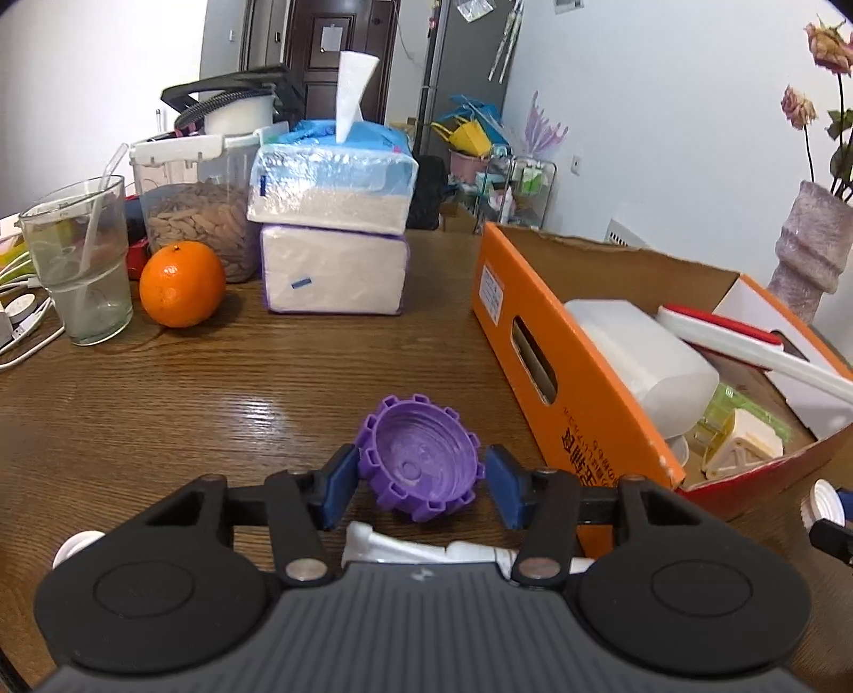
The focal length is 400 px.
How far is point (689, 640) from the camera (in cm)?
3.6
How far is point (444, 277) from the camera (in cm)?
35.4
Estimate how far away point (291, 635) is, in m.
0.04
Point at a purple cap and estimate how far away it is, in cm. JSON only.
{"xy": [419, 462], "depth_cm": 15.6}
